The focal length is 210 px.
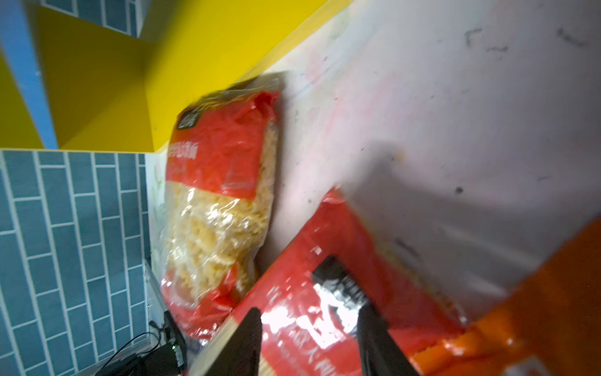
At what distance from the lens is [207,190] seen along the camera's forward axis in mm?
167

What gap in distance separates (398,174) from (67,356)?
91.2 cm

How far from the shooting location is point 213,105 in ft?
0.600

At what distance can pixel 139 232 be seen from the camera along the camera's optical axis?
60.5cm

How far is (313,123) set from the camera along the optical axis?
0.514ft

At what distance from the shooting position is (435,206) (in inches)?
4.36

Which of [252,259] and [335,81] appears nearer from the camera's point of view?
[335,81]

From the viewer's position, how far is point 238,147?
156 mm

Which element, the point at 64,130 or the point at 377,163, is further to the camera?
the point at 64,130

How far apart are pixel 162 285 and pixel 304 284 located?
183mm

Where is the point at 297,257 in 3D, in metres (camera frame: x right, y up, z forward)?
(-0.004, -0.033, 0.122)

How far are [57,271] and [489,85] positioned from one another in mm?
811

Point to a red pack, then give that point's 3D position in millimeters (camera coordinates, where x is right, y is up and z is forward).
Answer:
[285,302], at (-11, -58, 124)

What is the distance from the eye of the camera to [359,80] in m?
0.130

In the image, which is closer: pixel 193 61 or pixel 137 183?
pixel 193 61

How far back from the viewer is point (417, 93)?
0.111 meters

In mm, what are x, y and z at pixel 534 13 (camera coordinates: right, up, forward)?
(88, 66, 82)

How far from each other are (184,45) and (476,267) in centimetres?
35.8
